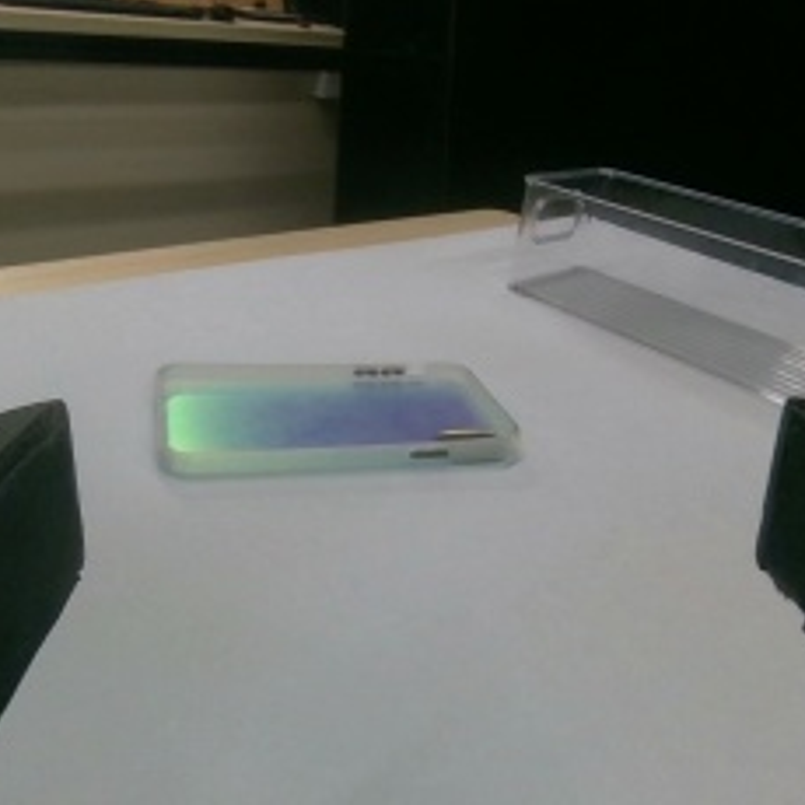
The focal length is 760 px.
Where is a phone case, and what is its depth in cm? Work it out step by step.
Position in the image: (253, 418)
Opposite edges: (159, 420), (512, 420)
Size in pixels = 512 - 159 = 353 px
Physical size ≈ 15.1 cm
Distance = focal length × physical size / size in pixels = 760 × 15.1 / 353 = 32.5 cm
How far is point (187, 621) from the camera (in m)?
0.22
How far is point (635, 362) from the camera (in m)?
0.42
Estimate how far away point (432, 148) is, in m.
1.54
